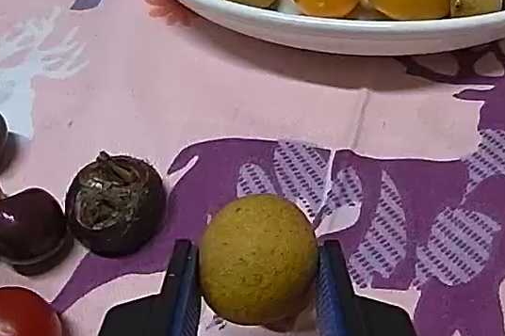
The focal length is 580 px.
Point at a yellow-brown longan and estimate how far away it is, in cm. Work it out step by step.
Location: (258, 259)
Endpoints: (248, 326), (267, 193)
Apparent size = sqrt((267 - 248)^2 + (326 - 193)^2) = 134 px
Physical size ≈ 2.7 cm
Depth = focal length * physical size / apparent size = 580 * 2.7 / 134 = 11.7 cm
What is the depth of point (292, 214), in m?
0.116
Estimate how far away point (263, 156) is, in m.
0.215
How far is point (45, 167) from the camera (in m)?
0.223
